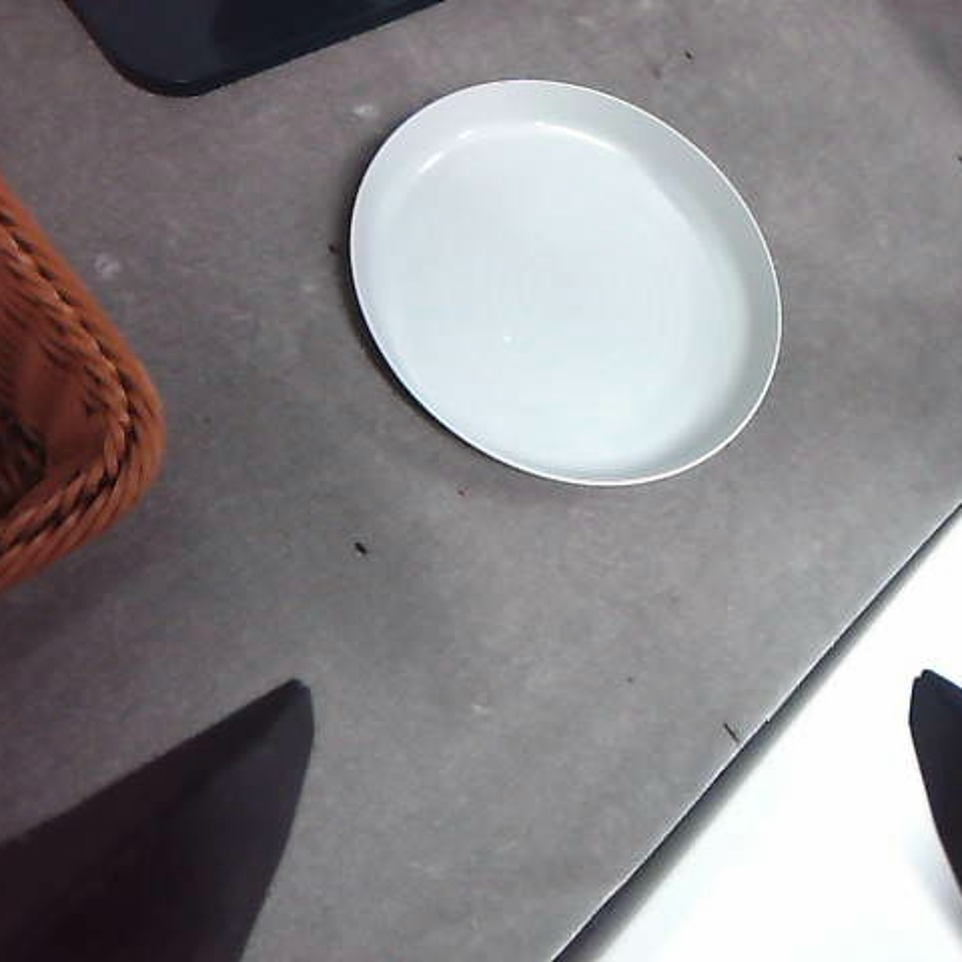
So is the basket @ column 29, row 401 left of the fingers, or right of them?
[A] left
[B] right
[A]
How far does the hand need to go straight ahead to be even with the plate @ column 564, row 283?
[A] 9.8 cm
[B] 17.0 cm
[C] 29.5 cm
[C]
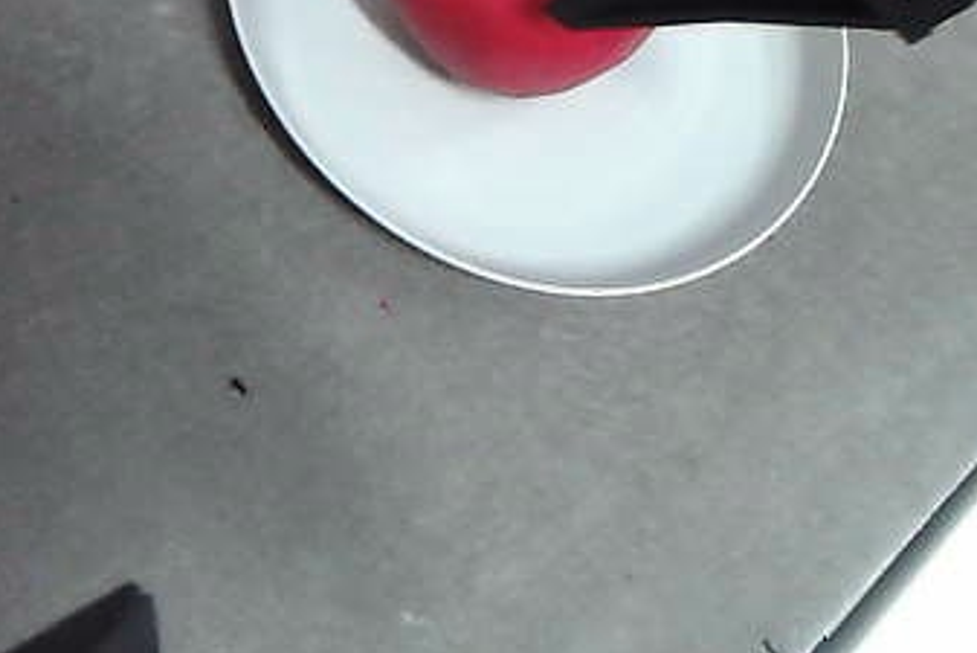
So is the plate @ column 529, row 198 left of the fingers, or right of them?
[A] left
[B] right
[A]
How far does the hand need to go straight ahead to be even with the plate @ column 529, row 198?
[A] 12.3 cm
[B] 25.6 cm
[B]
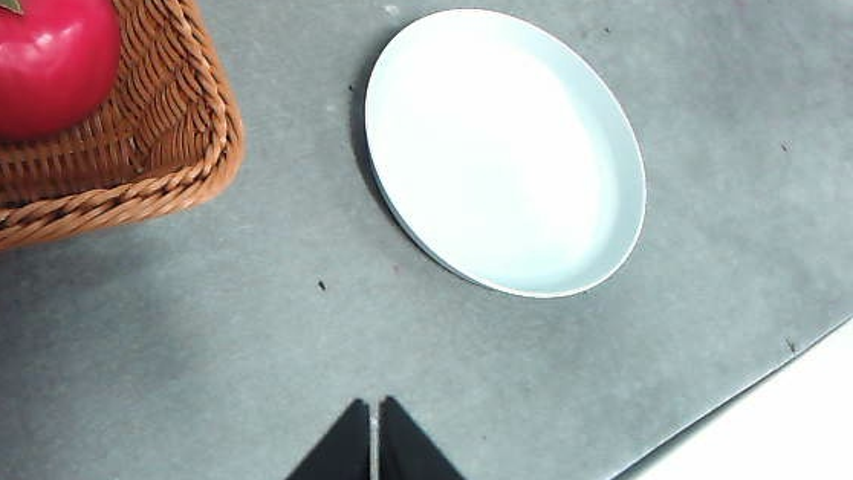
So is the brown wicker basket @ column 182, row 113 left of the fingers, or right of them?
[A] right
[B] left
[B]
How far does the hand need to go straight ahead to be even with the brown wicker basket?
[A] 46.6 cm
[B] 20.3 cm
[C] 13.4 cm
[D] 30.8 cm
[B]
